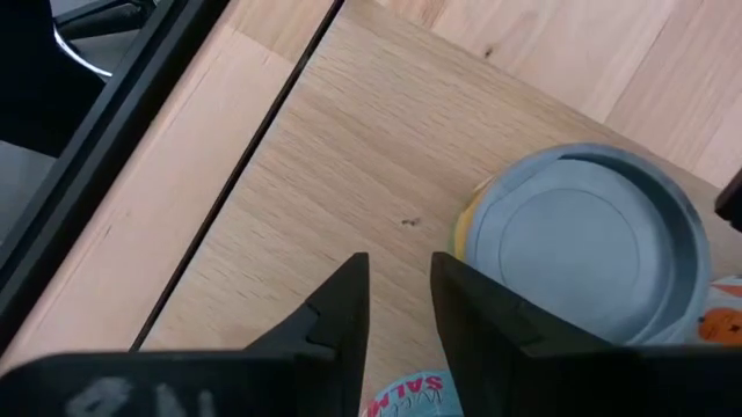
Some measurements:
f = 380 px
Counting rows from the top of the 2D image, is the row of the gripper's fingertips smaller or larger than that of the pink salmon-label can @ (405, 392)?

smaller

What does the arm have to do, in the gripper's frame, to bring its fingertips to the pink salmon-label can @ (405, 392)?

0 centimeters right, 5 centimeters down, 1 centimeter forward

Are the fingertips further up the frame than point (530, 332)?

yes

